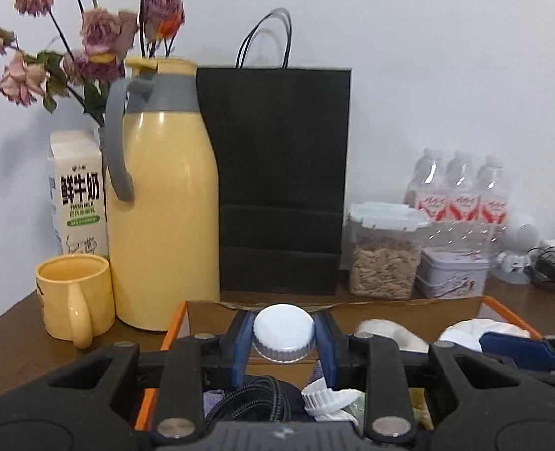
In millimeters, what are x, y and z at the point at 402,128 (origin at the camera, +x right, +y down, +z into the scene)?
(217, -170, 600)

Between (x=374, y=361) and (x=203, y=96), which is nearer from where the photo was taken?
(x=374, y=361)

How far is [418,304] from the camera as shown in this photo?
1.169ft

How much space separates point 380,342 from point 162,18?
0.427 m

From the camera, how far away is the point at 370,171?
62.1cm

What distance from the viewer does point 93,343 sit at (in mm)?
367

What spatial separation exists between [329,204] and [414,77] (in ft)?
0.945

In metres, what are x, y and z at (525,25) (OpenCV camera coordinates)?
(0.495, -0.404, 0.535)

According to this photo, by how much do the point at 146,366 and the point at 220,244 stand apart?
1.479 feet

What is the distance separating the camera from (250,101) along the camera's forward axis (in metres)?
0.500

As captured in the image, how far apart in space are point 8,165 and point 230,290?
56.4 cm

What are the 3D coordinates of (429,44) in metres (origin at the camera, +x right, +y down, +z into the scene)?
(0.269, -0.324, 0.560)

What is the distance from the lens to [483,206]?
1.896 feet

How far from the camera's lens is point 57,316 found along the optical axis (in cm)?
35.1

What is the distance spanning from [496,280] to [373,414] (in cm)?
67.0

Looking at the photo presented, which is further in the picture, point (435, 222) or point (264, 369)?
point (435, 222)

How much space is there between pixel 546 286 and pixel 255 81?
0.632 meters

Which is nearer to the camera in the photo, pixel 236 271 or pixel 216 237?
pixel 216 237

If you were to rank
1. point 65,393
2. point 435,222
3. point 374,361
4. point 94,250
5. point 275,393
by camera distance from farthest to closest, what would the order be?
point 435,222 > point 94,250 > point 275,393 > point 374,361 > point 65,393

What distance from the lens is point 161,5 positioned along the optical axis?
15.52 inches

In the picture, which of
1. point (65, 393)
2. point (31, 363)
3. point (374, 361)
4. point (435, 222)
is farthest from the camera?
point (435, 222)

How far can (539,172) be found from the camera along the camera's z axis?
0.606 meters

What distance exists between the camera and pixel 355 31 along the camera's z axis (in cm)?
56.1
